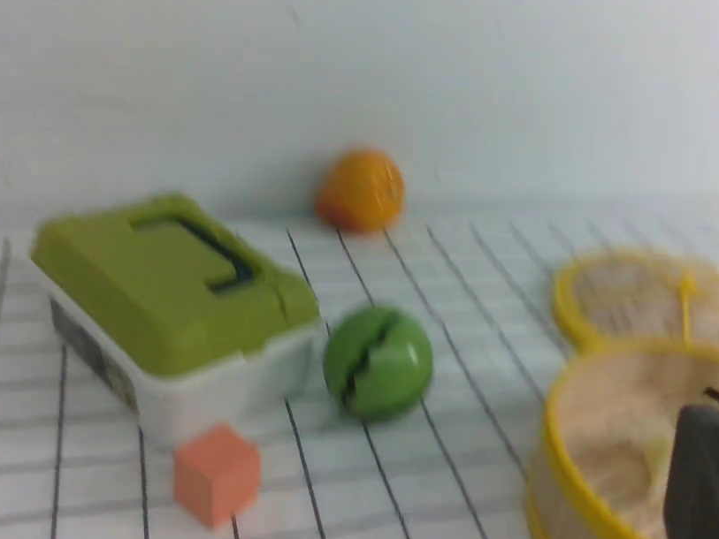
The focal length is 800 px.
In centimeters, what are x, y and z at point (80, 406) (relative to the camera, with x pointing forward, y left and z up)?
(56.2, 18.9, -9.4)

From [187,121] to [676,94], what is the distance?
0.537 meters

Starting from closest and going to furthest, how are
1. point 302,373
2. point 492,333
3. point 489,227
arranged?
1. point 302,373
2. point 492,333
3. point 489,227

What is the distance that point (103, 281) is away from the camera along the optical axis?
523 millimetres

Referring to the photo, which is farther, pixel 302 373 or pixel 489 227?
pixel 489 227

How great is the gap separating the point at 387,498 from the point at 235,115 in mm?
407

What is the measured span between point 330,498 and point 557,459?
0.150m

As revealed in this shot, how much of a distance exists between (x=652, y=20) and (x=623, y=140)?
13.5cm

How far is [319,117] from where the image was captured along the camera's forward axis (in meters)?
0.786

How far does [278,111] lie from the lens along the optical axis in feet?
2.534

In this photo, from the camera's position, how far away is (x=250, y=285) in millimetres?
536

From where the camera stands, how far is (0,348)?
23.90 inches

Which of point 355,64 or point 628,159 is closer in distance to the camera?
point 355,64

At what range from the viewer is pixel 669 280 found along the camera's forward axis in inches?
29.25

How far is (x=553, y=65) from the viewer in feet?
2.707

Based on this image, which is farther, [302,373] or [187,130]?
[187,130]

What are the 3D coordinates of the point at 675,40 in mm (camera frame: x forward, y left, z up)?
(849, -344, 250)

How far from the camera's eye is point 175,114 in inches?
29.49

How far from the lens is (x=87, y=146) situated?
0.743 meters

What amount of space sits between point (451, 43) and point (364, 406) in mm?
409

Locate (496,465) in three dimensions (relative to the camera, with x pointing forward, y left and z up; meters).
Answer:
(0.550, -0.095, -0.136)

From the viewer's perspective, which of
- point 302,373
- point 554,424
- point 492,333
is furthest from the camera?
point 492,333

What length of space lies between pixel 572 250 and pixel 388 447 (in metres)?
0.394
